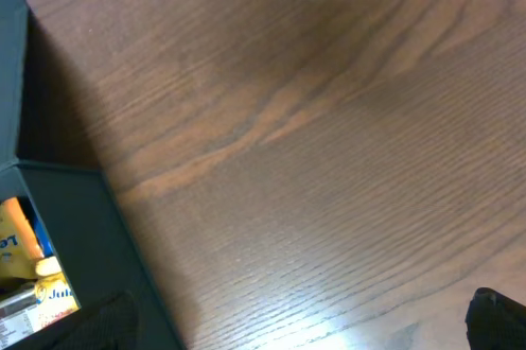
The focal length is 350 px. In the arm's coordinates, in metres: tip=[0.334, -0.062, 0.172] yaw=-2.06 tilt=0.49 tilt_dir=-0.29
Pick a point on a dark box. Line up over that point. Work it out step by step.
Dark box: pixel (66, 191)
Going straight down, the gripper lands at: (323, 244)
Error right in the image ~ -0.185 m
Error up in the image ~ 0.040 m
Image right, in the arm's axes = (cos(yaw), sin(yaw)) = (cos(-2.06), sin(-2.06)) = (-0.470, -0.883)
Image up, in the arm's axes = (-sin(yaw), cos(yaw)) = (0.883, -0.470)
Move = error right * image right + error up * image up = -0.185 * (-0.470, -0.883) + 0.040 * (0.883, -0.470) = (0.122, 0.145) m
New position = tip + move = (0.334, -0.062) + (0.122, 0.145) = (0.456, 0.083) m
Length of the move = sqrt(0.122**2 + 0.145**2) = 0.189 m
Lined up already (within 0.02 m)? 0.189 >= 0.02, so no
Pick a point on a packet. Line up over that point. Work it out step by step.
Packet: pixel (12, 249)
Going straight down, the gripper lands at: (323, 244)
Error right in the image ~ -0.230 m
Error up in the image ~ -0.004 m
Image right, in the arm's axes = (cos(yaw), sin(yaw)) = (cos(-2.06), sin(-2.06)) = (-0.470, -0.883)
Image up, in the arm's axes = (-sin(yaw), cos(yaw)) = (0.883, -0.470)
Move = error right * image right + error up * image up = -0.230 * (-0.470, -0.883) + (-0.004) * (0.883, -0.470) = (0.105, 0.205) m
New position = tip + move = (0.334, -0.062) + (0.105, 0.205) = (0.439, 0.143) m
Length of the move = sqrt(0.105**2 + 0.205**2) = 0.230 m
Lined up already (within 0.02 m)? 0.230 >= 0.02, so no
